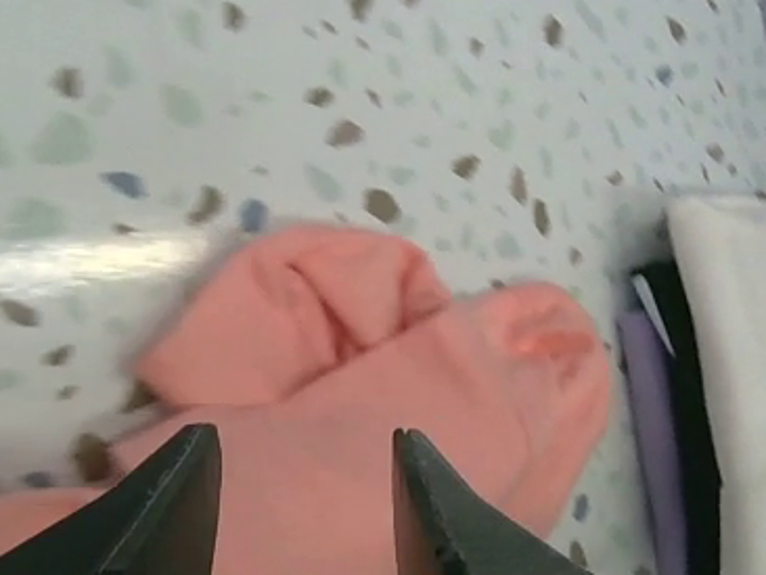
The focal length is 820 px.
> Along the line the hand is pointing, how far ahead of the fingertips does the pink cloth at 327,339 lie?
Approx. 145 millimetres.
